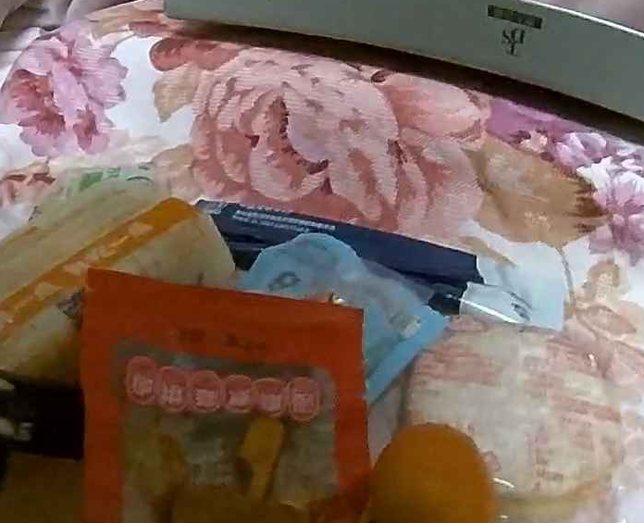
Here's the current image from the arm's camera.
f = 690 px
camera-to-point at (x=623, y=295) distance: 0.275m
camera-to-point at (x=567, y=186) distance: 0.276m
camera-to-point at (x=144, y=373) distance: 0.142m
Euclidean the point at (x=457, y=286)–the point at (x=549, y=437): 0.084m
the point at (x=549, y=437) distance from viewpoint: 0.189m
